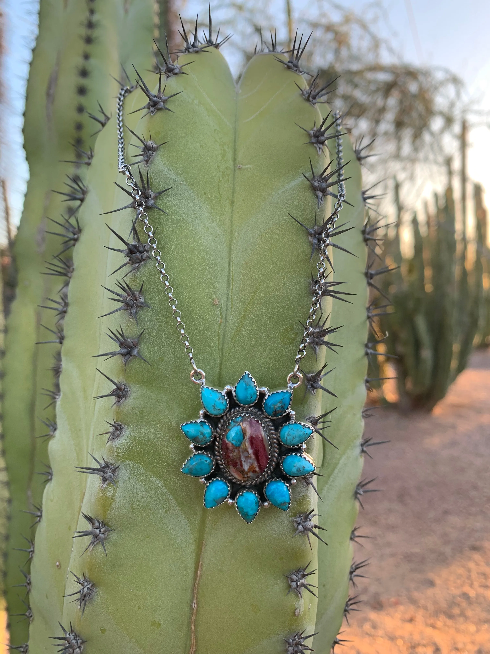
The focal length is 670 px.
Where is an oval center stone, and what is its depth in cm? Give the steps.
Location: (245, 448)
Edges: (244, 416), (246, 481)
Span in the image = sqrt((246 - 244)^2 + (481 - 416)^2) = 65 px
True span: about 2.4 cm
Distance from the camera = focal length * true span / span in the image = 670 * 2.4 / 65 = 24.7 cm
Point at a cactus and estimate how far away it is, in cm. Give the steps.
Location: (234, 326)
Edges: (170, 647), (216, 47)
Span in the image = sqrt((216 - 170)^2 + (647 - 47)^2) = 602 px
True span: about 22.9 cm
Distance from the camera = focal length * true span / span in the image = 670 * 22.9 / 602 = 25.5 cm
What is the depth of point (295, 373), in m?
0.25
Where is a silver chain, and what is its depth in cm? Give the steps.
Location: (161, 267)
Edges: (119, 157), (315, 314)
Span in the image = sqrt((315 - 119)^2 + (314 - 157)^2) = 251 px
True span: about 9.5 cm
Distance from the camera = focal length * true span / span in the image = 670 * 9.5 / 251 = 25.4 cm
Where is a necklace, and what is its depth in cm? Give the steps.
Location: (244, 410)
Edges: (127, 86), (254, 518)
Span in the image = sqrt((254 - 127)^2 + (518 - 86)^2) = 450 px
True span: about 16.5 cm
Distance from the camera = focal length * true span / span in the image = 670 * 16.5 / 450 = 24.6 cm
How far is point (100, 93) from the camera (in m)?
0.37
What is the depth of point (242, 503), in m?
0.24
